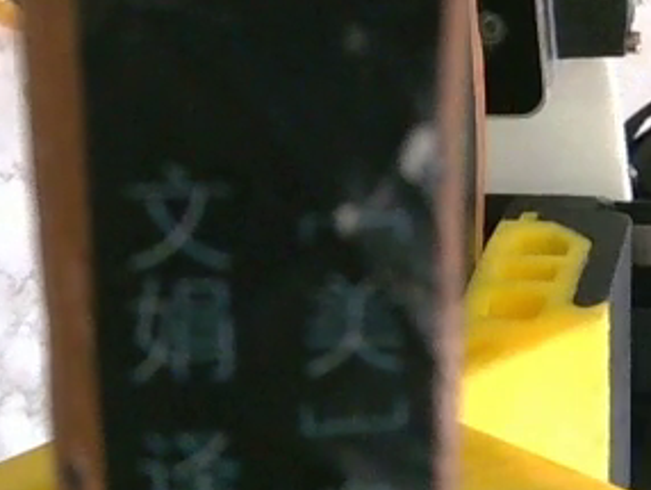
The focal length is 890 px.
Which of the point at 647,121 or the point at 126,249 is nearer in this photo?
the point at 126,249

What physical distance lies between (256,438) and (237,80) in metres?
0.017

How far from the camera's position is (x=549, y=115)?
0.676 ft

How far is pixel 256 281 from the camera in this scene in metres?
0.042

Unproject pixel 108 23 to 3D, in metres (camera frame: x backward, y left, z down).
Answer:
(-0.038, 0.010, -0.010)

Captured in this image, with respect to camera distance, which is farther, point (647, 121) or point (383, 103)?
point (647, 121)

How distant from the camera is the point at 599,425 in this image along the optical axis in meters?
0.149

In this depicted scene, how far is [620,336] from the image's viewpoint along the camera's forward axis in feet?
0.529

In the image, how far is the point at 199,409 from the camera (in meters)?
0.043

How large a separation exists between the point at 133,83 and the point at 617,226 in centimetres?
15.1

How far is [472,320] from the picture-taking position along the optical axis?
0.500 feet

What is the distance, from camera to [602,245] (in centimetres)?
17.0

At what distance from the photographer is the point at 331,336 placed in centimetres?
4.3

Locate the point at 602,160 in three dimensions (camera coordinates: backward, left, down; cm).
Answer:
(-20.8, -6.4, -2.0)

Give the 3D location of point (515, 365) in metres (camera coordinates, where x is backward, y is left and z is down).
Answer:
(-0.141, -0.029, 0.018)

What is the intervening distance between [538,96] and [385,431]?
0.169 m

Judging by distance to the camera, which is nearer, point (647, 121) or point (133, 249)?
point (133, 249)

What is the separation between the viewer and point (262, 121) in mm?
40
